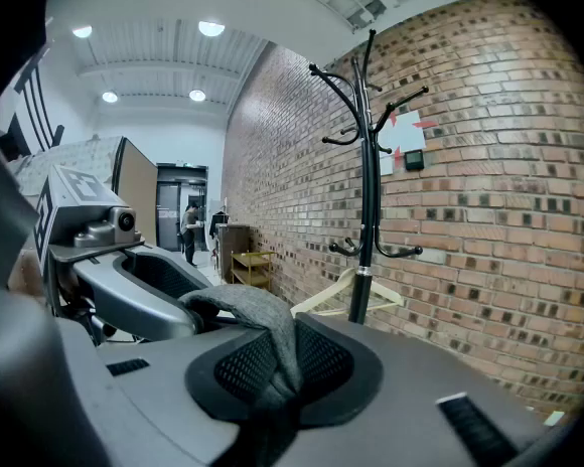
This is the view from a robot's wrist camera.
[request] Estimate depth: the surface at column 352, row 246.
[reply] 0.479 m
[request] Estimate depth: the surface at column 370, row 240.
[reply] 0.372 m
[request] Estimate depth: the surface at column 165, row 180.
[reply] 4.154 m
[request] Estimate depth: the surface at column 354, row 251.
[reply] 0.365 m
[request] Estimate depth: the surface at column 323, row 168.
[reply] 1.033 m
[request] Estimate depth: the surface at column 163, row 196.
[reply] 4.224 m
